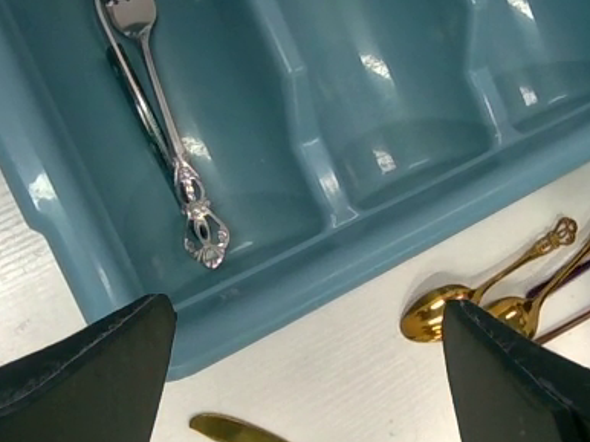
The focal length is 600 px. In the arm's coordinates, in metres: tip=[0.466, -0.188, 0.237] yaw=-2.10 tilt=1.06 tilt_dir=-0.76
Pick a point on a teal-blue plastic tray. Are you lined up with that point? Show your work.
Teal-blue plastic tray: at (395, 45)
Spot straight below the gripper: (213, 315)
Offset right in the picture ~ 0.121 m
Offset up in the picture ~ 0.170 m
Picture right, in the arm's axes = (cos(yaw), sin(yaw)) = (cos(-2.10), sin(-2.10)) = (-0.505, -0.863)
Picture up, in the arm's axes = (-sin(yaw), cos(yaw)) = (0.863, -0.505)
Move = offset right * picture right + offset up * picture up = 0.121 * (-0.505, -0.863) + 0.170 * (0.863, -0.505) = (0.086, -0.190) m
New position = tip + move = (0.466, -0.188) + (0.086, -0.190) = (0.552, -0.378) m
Length of the move = sqrt(0.086**2 + (-0.190)**2) = 0.209 m
Lined up (within 0.02 m)? 0.209 >= 0.02, so no
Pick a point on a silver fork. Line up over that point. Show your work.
Silver fork: at (130, 3)
Spot straight below the gripper: (213, 315)
Offset right in the picture ~ -0.039 m
Offset up in the picture ~ 0.168 m
Picture right, in the arm's axes = (cos(yaw), sin(yaw)) = (cos(-2.10), sin(-2.10)) = (-0.505, -0.863)
Picture up, in the arm's axes = (-sin(yaw), cos(yaw)) = (0.863, -0.505)
Move = offset right * picture right + offset up * picture up = -0.039 * (-0.505, -0.863) + 0.168 * (0.863, -0.505) = (0.165, -0.051) m
New position = tip + move = (0.466, -0.188) + (0.165, -0.051) = (0.631, -0.239) m
Length of the move = sqrt(0.165**2 + (-0.051)**2) = 0.173 m
Already lined up (within 0.02 m)? 0.173 >= 0.02, so no
